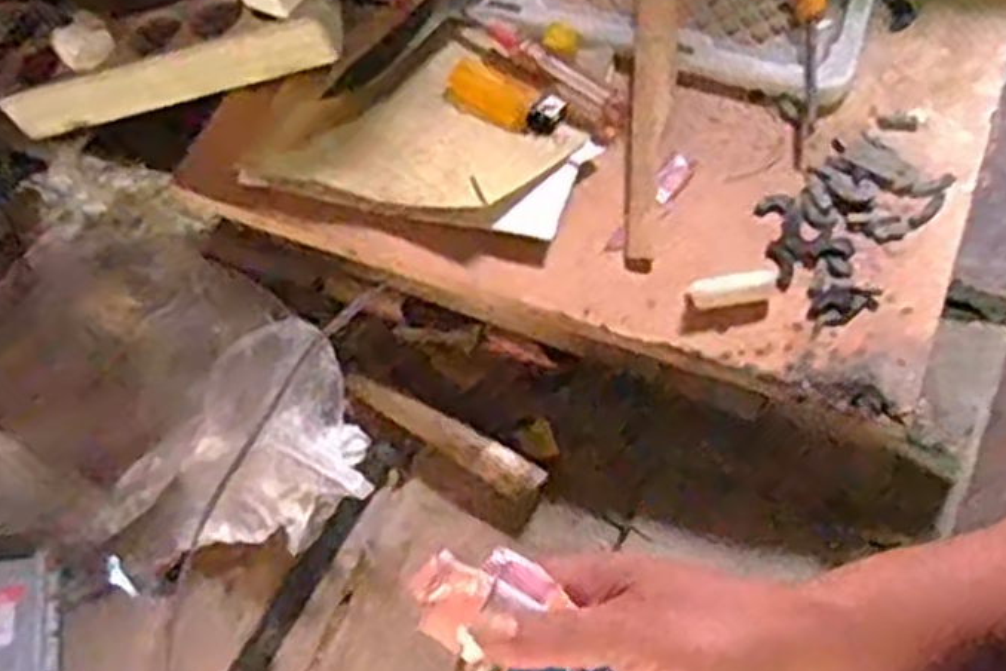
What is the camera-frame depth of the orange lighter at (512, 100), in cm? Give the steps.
Opposite edges: (448, 73), (559, 127)
Physical size across the view ≈ 8.0 cm
Size in the image = sqrt((559 - 448)^2 + (127 - 73)^2) = 123 px
Focal length ≈ 1090 px
Depth = focal length * physical size / size in the image = 1090 * 8.0 / 123 = 70.9 cm
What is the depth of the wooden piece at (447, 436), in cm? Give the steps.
Opposite edges: (346, 379), (538, 492)
Physical size across the view ≈ 13.9 cm
Size in the image = sqrt((538 - 346)^2 + (492 - 379)^2) = 223 px
Depth = focal length * physical size / size in the image = 1090 * 13.9 / 223 = 67.9 cm
